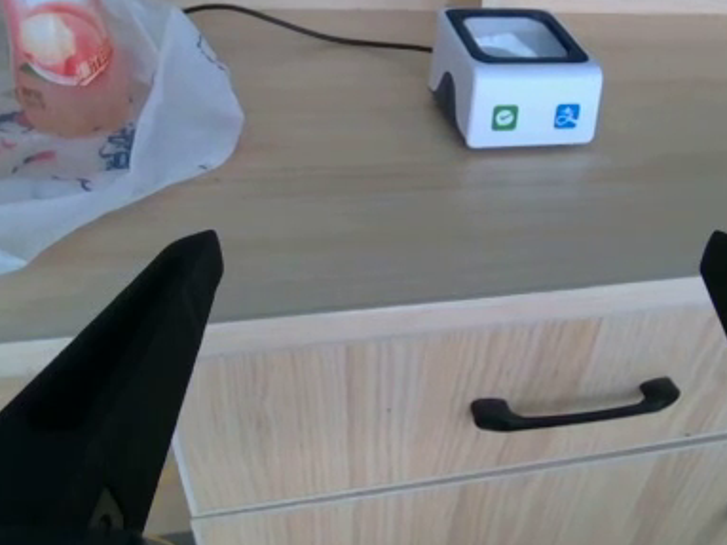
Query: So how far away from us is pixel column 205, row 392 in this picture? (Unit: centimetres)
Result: about 31.0 centimetres
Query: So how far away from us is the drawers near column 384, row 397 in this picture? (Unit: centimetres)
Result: about 33.1 centimetres
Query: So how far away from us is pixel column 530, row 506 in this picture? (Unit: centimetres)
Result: about 42.1 centimetres
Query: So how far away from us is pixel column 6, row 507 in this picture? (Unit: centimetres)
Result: about 7.1 centimetres
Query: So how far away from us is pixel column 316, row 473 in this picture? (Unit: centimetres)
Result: about 36.3 centimetres
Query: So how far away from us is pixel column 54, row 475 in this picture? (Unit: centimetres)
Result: about 7.5 centimetres
